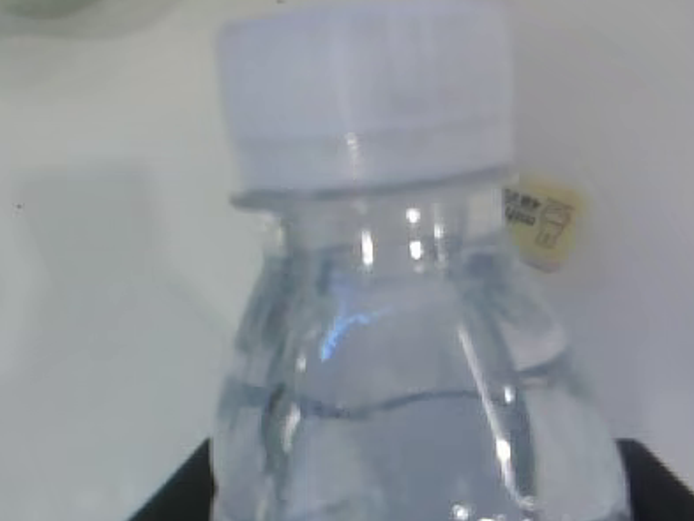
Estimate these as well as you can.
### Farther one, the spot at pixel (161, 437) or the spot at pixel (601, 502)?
The spot at pixel (161, 437).

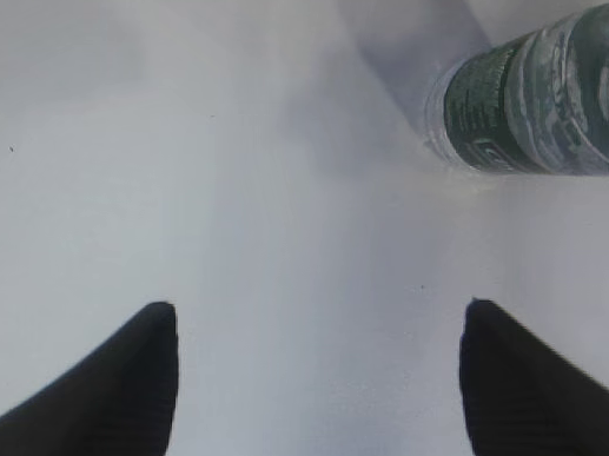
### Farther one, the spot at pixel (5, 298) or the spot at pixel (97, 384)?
The spot at pixel (5, 298).

